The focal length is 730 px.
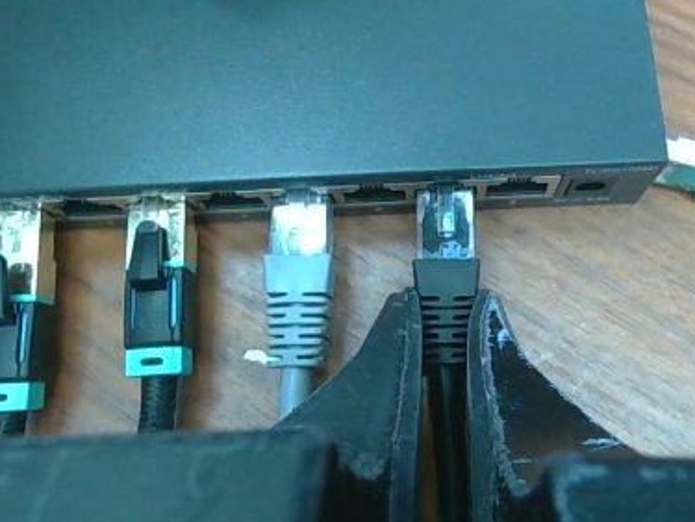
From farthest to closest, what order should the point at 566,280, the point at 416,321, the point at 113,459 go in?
1. the point at 566,280
2. the point at 416,321
3. the point at 113,459

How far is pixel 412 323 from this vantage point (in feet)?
0.415

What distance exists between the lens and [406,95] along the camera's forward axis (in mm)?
141

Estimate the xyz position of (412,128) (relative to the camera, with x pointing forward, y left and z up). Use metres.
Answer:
(0.139, -0.013, 0.025)

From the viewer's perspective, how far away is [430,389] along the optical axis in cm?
14.2

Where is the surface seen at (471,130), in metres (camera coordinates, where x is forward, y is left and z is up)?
(0.137, -0.024, 0.025)

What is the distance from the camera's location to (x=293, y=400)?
0.147 m

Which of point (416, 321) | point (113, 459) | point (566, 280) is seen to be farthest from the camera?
point (566, 280)

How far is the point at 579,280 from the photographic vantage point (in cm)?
15.1

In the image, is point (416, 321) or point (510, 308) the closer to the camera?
point (416, 321)

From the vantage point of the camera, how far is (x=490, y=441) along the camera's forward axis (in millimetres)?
79

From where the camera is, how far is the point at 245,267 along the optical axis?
0.162 meters

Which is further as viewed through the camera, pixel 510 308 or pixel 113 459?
pixel 510 308

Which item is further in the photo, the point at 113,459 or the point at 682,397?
the point at 682,397

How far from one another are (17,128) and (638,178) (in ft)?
0.399

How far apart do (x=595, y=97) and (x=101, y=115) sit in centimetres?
9.6

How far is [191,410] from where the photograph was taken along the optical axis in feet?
0.511

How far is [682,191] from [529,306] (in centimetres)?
4.4

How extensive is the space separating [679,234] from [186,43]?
11.1 centimetres

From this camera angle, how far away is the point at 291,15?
0.147 meters

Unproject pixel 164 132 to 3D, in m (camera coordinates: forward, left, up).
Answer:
(0.145, 0.035, 0.025)

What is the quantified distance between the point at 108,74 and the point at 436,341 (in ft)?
0.272

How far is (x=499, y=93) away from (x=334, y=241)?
0.048 m
